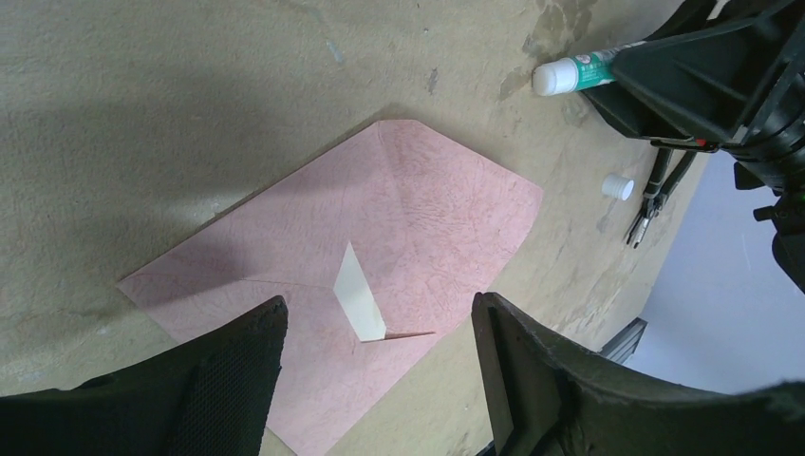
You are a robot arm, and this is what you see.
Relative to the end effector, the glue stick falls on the right.
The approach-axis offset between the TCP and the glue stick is 141 mm.
